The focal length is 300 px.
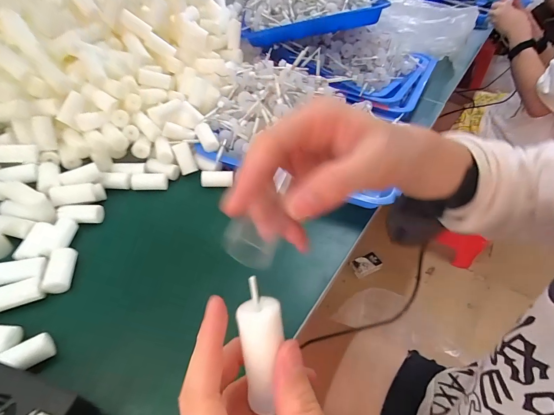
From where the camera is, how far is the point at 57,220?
32.9 cm

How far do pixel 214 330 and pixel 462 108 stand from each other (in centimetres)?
119.5

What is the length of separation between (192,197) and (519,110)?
99.9cm

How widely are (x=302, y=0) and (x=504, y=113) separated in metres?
0.815

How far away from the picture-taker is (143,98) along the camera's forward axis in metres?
0.409

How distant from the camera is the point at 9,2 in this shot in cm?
36.3

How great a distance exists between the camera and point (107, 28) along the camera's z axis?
40.6 cm

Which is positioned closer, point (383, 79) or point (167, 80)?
point (167, 80)

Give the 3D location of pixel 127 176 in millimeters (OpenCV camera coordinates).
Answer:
(-189, -39, 382)

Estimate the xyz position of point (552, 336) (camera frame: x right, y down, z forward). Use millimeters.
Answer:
(208, 97, 227)

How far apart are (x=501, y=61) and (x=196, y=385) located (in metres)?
2.778

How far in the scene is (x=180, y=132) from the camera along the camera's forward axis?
0.413 metres

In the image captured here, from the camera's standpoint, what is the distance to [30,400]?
0.596 feet

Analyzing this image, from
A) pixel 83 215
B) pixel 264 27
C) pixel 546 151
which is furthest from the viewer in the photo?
pixel 264 27

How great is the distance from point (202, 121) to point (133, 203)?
14.7 centimetres

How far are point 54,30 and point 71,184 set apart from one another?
0.211 m

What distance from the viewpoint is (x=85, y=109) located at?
37.1 centimetres

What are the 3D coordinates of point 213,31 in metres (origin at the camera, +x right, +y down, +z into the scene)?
(-0.105, -0.291, 0.499)

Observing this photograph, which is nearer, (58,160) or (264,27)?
(58,160)

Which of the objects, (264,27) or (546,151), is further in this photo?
(264,27)

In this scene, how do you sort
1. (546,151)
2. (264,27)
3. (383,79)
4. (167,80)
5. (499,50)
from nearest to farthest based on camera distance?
(546,151) < (167,80) < (264,27) < (383,79) < (499,50)

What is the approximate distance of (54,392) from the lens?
0.185m

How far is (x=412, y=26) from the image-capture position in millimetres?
689
